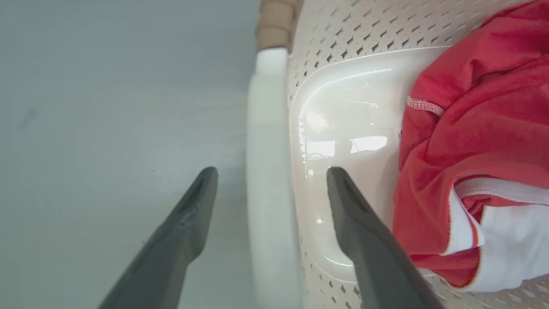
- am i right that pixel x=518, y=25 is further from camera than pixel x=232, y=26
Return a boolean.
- false
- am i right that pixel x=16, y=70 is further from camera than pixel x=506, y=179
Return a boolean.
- true
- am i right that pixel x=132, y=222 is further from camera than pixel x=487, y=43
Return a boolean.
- true
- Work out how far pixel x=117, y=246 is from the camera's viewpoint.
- 0.205 m
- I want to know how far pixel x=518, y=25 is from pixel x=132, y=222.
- 0.290 m
